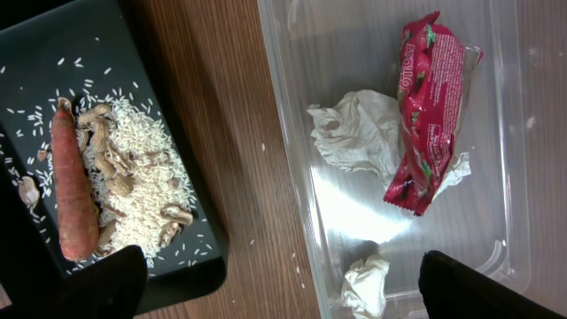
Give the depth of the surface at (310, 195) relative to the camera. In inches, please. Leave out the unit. 10
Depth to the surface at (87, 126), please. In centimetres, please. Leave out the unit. 24
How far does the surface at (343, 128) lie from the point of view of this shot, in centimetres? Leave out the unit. 21
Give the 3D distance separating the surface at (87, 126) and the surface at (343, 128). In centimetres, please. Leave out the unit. 21
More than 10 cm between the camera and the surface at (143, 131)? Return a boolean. True
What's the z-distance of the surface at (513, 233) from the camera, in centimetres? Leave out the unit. 26
